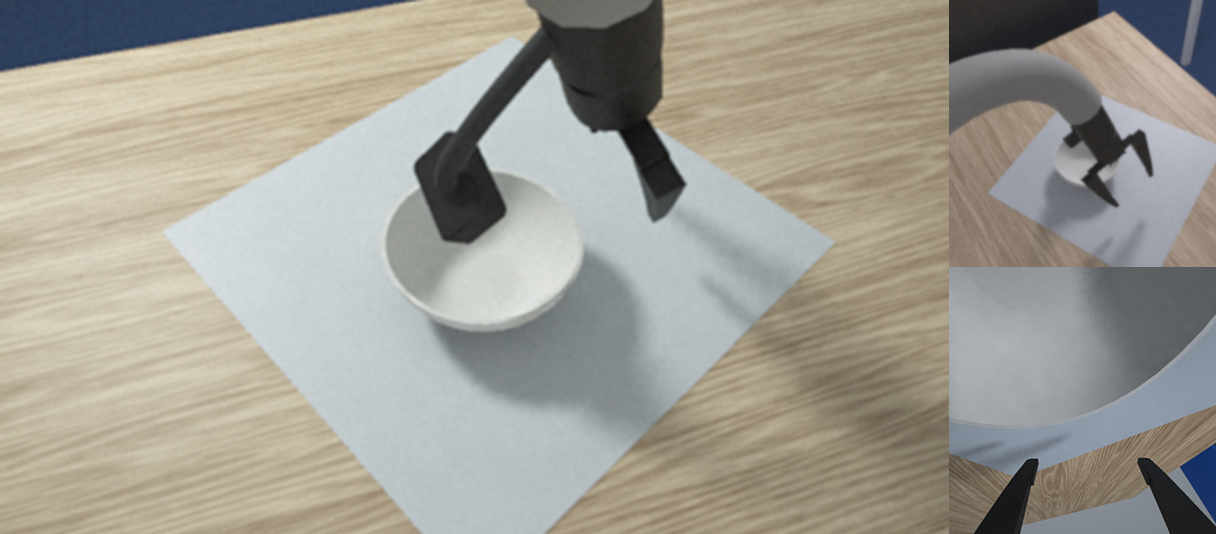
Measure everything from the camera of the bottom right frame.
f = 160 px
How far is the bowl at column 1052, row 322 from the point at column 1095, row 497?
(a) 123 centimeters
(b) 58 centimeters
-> b
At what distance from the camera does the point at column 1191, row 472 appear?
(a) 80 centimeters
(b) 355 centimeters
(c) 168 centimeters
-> c
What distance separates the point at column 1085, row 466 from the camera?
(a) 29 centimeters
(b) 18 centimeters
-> a
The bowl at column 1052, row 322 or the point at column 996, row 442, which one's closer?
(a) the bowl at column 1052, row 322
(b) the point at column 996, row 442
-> a
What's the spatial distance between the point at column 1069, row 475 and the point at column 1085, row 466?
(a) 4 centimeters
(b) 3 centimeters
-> a
